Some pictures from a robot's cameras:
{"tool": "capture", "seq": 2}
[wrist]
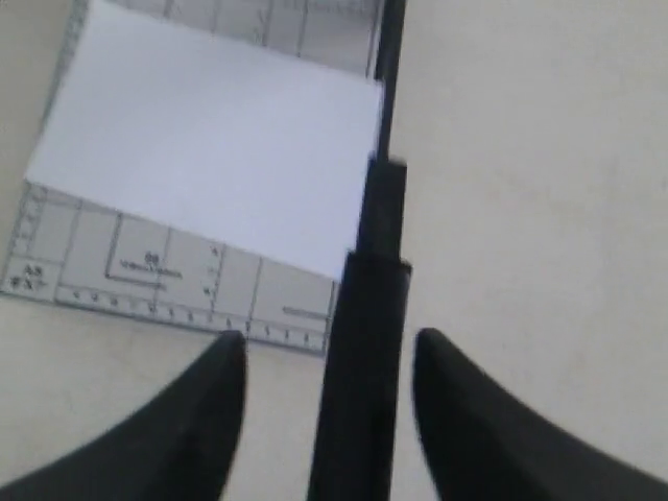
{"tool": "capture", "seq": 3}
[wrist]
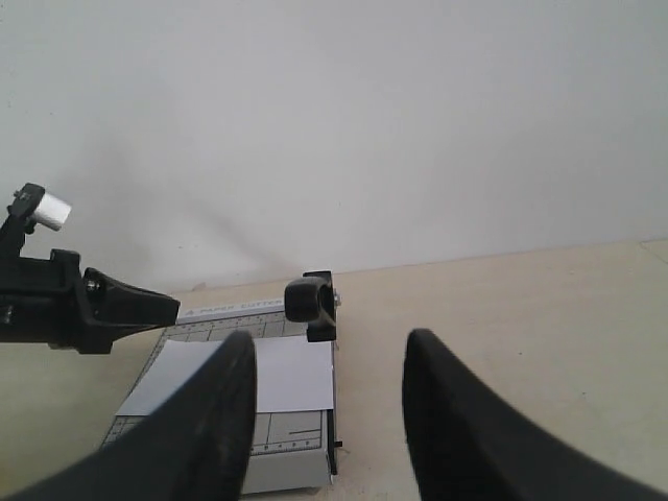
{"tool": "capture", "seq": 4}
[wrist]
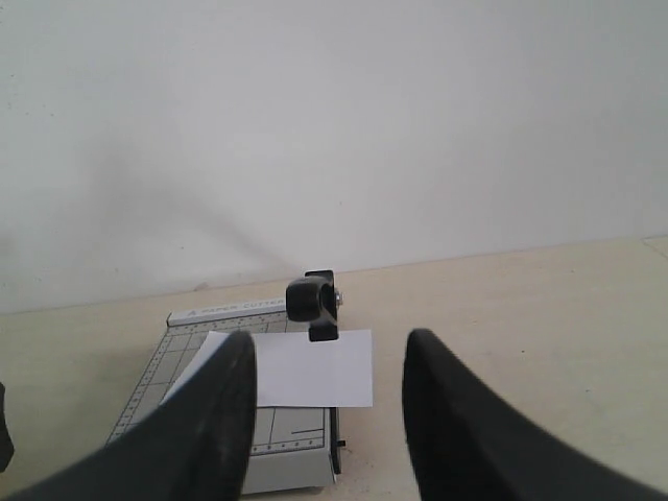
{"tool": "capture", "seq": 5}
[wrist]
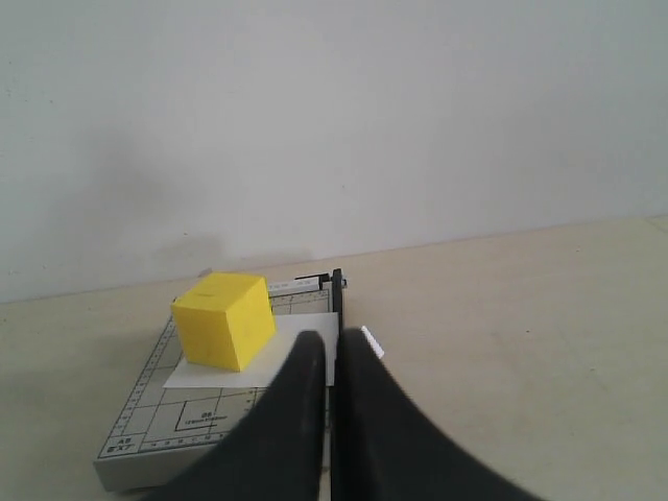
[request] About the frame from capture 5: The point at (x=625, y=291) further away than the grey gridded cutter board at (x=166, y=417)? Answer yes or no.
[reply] yes
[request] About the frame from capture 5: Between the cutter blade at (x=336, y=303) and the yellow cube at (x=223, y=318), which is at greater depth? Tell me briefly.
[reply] Farther: the cutter blade
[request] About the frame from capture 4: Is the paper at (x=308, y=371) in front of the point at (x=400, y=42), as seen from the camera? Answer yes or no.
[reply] yes
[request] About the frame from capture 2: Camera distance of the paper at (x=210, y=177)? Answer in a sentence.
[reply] I'd estimate 283 mm.
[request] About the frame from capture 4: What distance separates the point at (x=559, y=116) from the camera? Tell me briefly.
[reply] Estimated at 623 mm.
